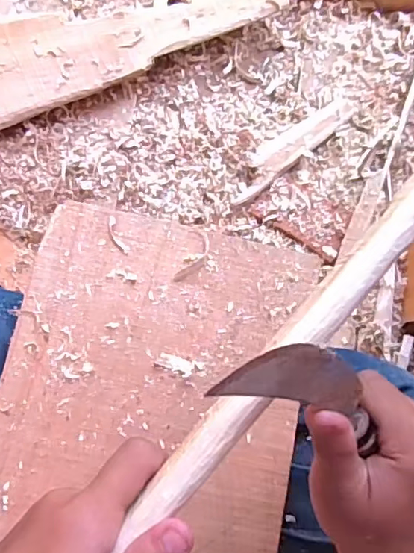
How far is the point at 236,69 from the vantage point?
634 millimetres

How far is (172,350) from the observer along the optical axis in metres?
0.36

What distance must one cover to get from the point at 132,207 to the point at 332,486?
1.311 feet

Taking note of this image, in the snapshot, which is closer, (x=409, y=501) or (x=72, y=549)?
(x=72, y=549)

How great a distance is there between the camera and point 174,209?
59.2 centimetres

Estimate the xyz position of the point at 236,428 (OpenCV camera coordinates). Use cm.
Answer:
(1.1, 6.1, 21.1)

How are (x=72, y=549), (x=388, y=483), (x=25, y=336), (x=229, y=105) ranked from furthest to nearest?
(x=229, y=105) > (x=25, y=336) > (x=388, y=483) > (x=72, y=549)

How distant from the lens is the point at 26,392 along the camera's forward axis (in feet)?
1.09

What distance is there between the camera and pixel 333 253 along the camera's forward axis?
1.991ft

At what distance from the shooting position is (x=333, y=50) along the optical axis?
658 mm

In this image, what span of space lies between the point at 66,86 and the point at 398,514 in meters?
0.50

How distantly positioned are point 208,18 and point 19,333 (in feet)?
1.41

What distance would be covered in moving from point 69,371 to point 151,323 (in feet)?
0.21

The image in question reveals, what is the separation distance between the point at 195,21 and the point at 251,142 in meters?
0.14

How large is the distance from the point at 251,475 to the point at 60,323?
16.2cm

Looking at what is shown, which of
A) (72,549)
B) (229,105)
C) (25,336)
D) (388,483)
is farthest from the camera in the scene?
(229,105)

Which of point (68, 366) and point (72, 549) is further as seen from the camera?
point (68, 366)

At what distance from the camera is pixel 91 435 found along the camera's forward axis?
336 mm

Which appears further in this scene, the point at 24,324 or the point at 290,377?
the point at 24,324

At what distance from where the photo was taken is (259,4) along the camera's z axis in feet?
1.98

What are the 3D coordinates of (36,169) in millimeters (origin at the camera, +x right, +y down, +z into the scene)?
(-190, -118, 566)

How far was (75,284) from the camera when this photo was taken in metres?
0.35

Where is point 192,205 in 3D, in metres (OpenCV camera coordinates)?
(-0.020, -0.079, 0.596)
